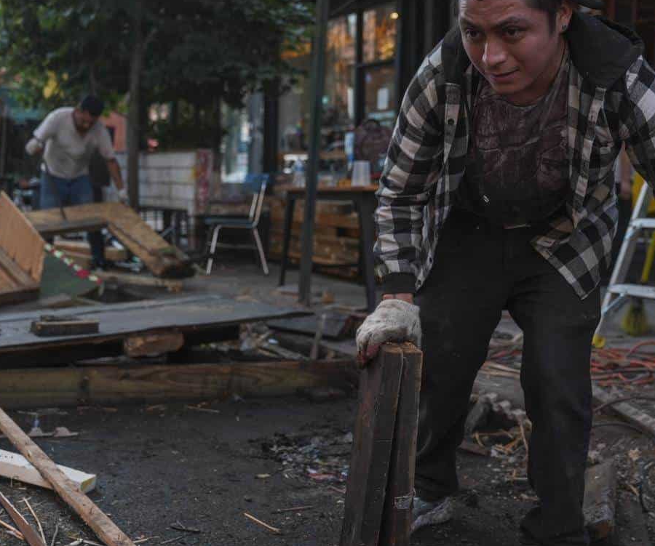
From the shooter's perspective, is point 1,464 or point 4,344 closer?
point 1,464

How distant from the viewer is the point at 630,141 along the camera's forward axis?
2.36 m

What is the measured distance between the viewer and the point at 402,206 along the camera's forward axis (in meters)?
2.72

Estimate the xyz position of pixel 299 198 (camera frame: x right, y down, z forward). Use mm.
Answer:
(-265, -707, 8441)

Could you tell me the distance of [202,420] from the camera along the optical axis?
4.42m

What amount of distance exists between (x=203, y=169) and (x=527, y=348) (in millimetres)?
8808

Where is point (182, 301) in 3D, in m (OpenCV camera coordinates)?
(-0.90, 0.18, 5.57)

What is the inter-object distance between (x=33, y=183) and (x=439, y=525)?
9952mm

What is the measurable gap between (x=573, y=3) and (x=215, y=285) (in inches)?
261

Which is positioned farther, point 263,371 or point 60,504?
point 263,371

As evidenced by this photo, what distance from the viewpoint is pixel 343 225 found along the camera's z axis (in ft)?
29.3

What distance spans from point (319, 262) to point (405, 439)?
6.66 metres

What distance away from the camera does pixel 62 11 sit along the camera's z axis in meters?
11.0

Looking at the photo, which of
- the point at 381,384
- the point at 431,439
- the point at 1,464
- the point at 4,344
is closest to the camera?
the point at 381,384

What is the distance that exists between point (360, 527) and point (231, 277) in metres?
7.22

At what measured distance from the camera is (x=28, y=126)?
15.5 m

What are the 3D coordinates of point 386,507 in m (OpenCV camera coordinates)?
(0.15, 0.60, 2.28)

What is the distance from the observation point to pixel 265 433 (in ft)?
14.0

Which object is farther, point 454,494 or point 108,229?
point 108,229

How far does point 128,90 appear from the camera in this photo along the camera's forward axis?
39.8 feet

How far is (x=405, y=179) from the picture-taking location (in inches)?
105

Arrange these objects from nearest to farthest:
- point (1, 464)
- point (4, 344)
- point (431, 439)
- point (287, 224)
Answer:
point (431, 439) → point (1, 464) → point (4, 344) → point (287, 224)

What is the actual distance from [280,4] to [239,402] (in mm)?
8000
